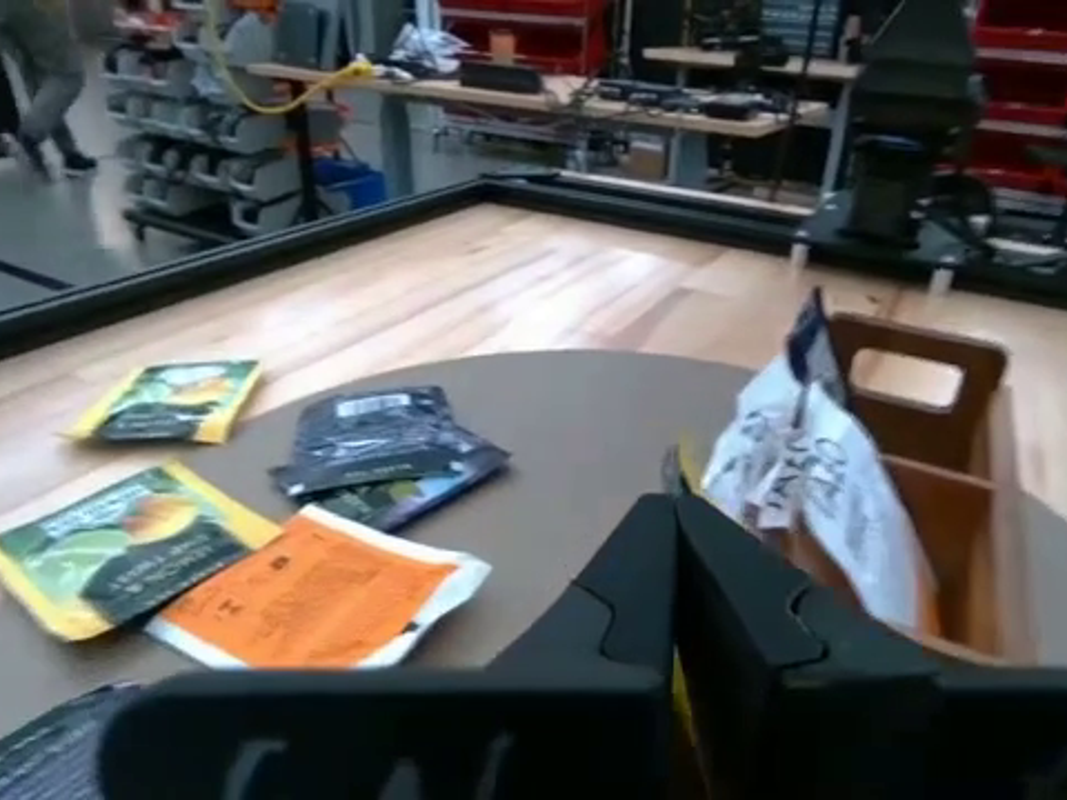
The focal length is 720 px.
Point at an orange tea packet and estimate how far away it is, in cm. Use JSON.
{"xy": [327, 603], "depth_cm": 21.9}
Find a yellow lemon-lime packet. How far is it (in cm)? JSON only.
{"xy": [125, 547], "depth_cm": 23.1}
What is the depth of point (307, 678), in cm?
3.6
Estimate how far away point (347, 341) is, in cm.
40.4
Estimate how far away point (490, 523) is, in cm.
26.6
